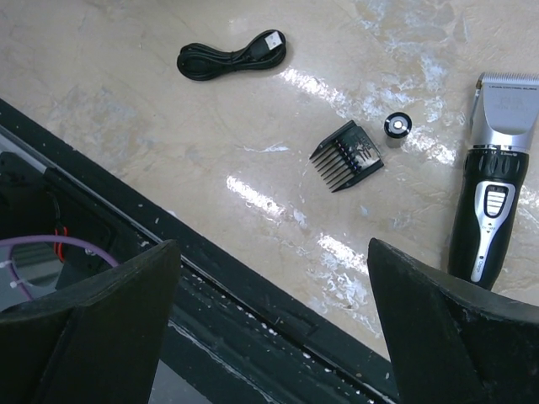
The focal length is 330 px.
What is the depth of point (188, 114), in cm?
35.0
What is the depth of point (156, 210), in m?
0.37
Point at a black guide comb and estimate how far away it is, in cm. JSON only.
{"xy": [347, 157], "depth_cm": 29.3}
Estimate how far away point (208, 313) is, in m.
0.36
